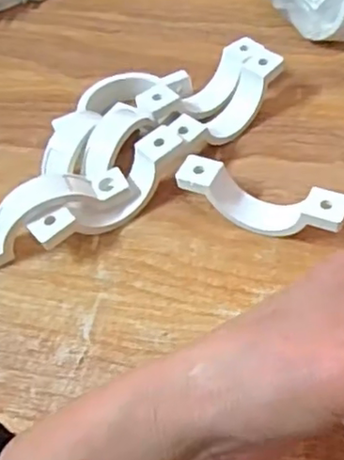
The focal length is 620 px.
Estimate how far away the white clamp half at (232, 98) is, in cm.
37.4
